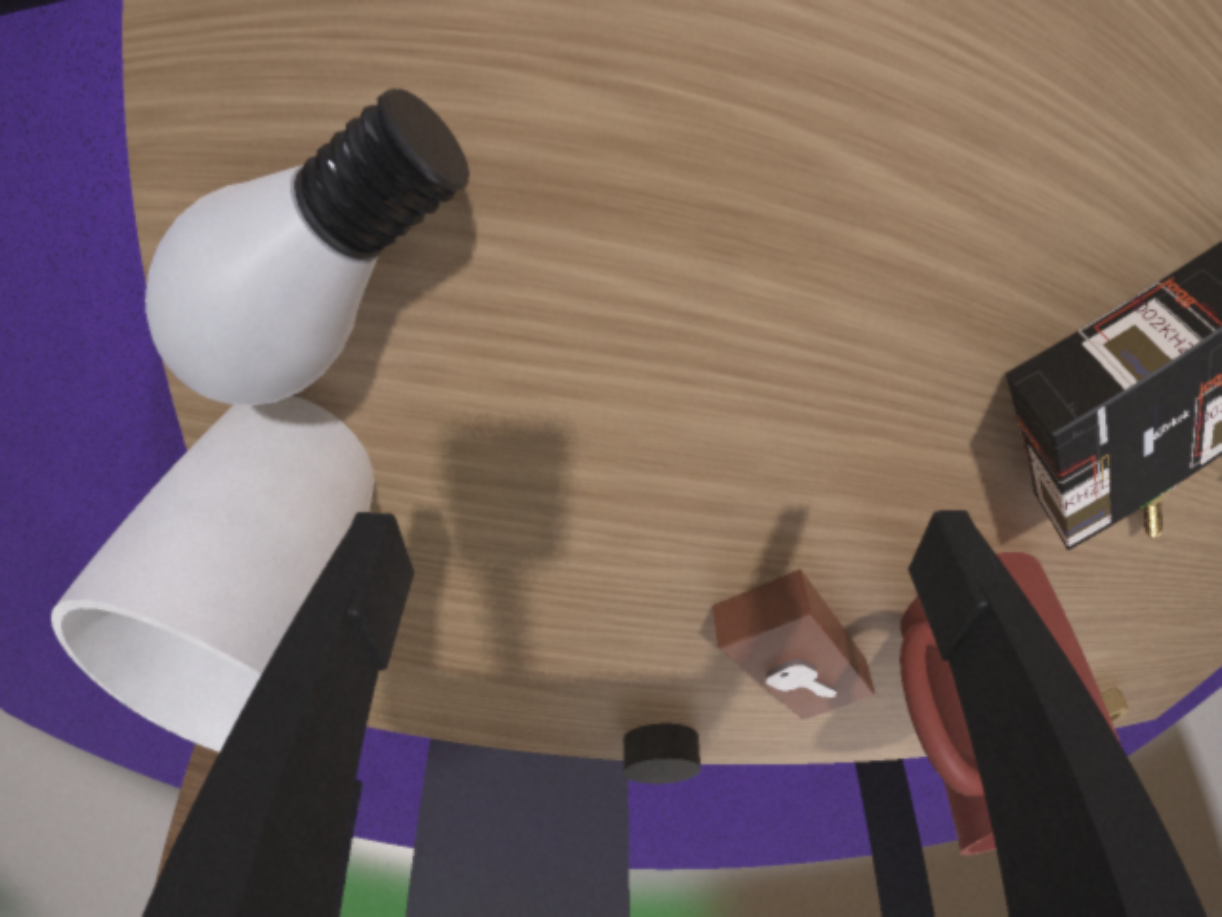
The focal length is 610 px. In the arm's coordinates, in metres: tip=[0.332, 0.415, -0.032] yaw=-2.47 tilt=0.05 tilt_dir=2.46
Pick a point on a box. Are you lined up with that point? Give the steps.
Box: pixel (789, 635)
Going straight down, the gripper lands at: (654, 374)
Gap right in the image ≈ 0.054 m
Gap up in the image ≈ -0.102 m
Image right, in the arm's axes = (cos(yaw), sin(yaw)) = (cos(-2.47), sin(-2.47)) = (-0.783, -0.622)
Image up, in the arm's axes = (-sin(yaw), cos(yaw)) = (0.622, -0.783)
Move = gap right * image right + gap up * image up = 0.054 * (-0.783, -0.622) + (-0.102) * (0.622, -0.783) = (-0.106, 0.046) m
Target = tip + move = (0.332, 0.415) + (-0.106, 0.046) = (0.226, 0.461) m
Length of the move = sqrt((-0.106)^2 + 0.046^2) = 0.116 m
Lined up (within 0.02 m)? 0.116 >= 0.02, so no
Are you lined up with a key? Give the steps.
Key: pixel (799, 677)
Going straight down, the gripper lands at: (654, 374)
Gap right in the image ≈ 0.065 m
Gap up in the image ≈ -0.132 m
Image right, in the arm's axes = (cos(yaw), sin(yaw)) = (cos(-2.47), sin(-2.47)) = (-0.783, -0.622)
Image up, in the arm's axes = (-sin(yaw), cos(yaw)) = (0.622, -0.783)
Move = gap right * image right + gap up * image up = 0.065 * (-0.783, -0.622) + (-0.132) * (0.622, -0.783) = (-0.133, 0.063) m
Target = tip + move = (0.332, 0.415) + (-0.133, 0.063) = (0.199, 0.478) m
Length of the move = sqrt((-0.133)^2 + 0.063^2) = 0.147 m
Lined up (within 0.02 m)? 0.147 >= 0.02, so no
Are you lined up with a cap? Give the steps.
Cap: pixel (661, 753)
Going straight down, the gripper lands at: (654, 374)
Gap right in the image ≈ 0.012 m
Gap up in the image ≈ -0.227 m
Image right, in the arm's axes = (cos(yaw), sin(yaw)) = (cos(-2.47), sin(-2.47)) = (-0.783, -0.622)
Image up, in the arm's axes = (-sin(yaw), cos(yaw)) = (0.622, -0.783)
Move = gap right * image right + gap up * image up = 0.012 * (-0.783, -0.622) + (-0.227) * (0.622, -0.783) = (-0.151, 0.170) m
Target = tip + move = (0.332, 0.415) + (-0.151, 0.170) = (0.181, 0.585) m
Length of the move = sqrt((-0.151)^2 + 0.170^2) = 0.227 m
Lined up (within 0.02 m)? 0.227 >= 0.02, so no
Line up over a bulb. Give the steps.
Bulb: pixel (294, 255)
Going straight down, the gripper lands at: (654, 374)
Gap right in the image ≈ -0.071 m
Gap up in the image ≈ 0.057 m
Image right, in the arm's axes = (cos(yaw), sin(yaw)) = (cos(-2.47), sin(-2.47)) = (-0.783, -0.622)
Image up, in the arm's axes = (-sin(yaw), cos(yaw)) = (0.622, -0.783)
Move = gap right * image right + gap up * image up = -0.071 * (-0.783, -0.622) + 0.057 * (0.622, -0.783) = (0.091, 0.000) m
Target = tip + move = (0.332, 0.415) + (0.091, 0.000) = (0.423, 0.415) m
Length of the move = sqrt(0.091^2 + 0.000^2) = 0.091 m
Already lined up (within 0.02 m)? 0.091 >= 0.02, so no
